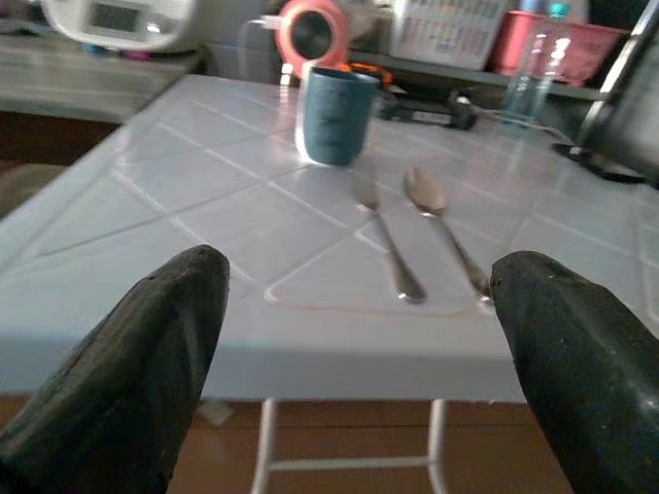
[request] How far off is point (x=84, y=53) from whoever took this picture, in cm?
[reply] about 82.5 cm
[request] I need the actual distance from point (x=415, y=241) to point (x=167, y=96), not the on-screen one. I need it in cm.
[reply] about 49.9 cm
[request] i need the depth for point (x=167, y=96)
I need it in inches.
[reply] about 25.4 in
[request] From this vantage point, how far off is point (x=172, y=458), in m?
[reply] about 0.072 m
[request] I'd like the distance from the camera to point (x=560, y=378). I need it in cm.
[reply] about 7.3 cm
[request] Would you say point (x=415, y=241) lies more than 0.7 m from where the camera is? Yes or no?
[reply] no
